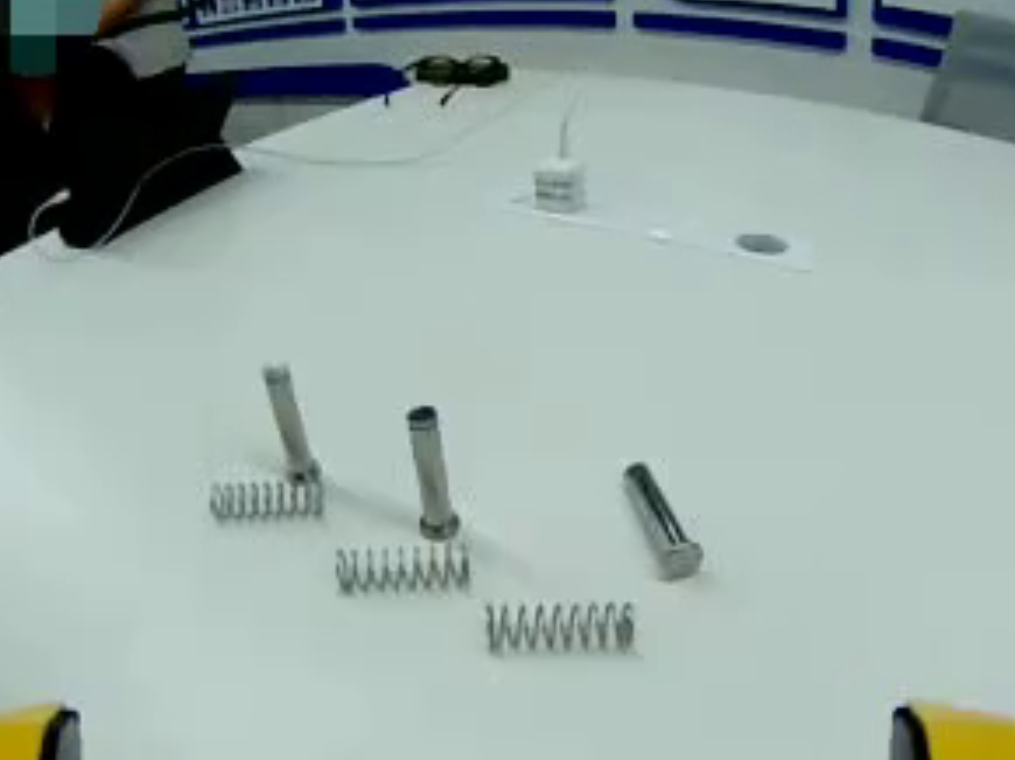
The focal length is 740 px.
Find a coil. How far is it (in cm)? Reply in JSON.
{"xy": [239, 502], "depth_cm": 32.0}
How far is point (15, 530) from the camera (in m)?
0.308
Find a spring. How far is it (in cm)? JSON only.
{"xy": [572, 628], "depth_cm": 24.6}
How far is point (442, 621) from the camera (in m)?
0.259
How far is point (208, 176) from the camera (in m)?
0.777
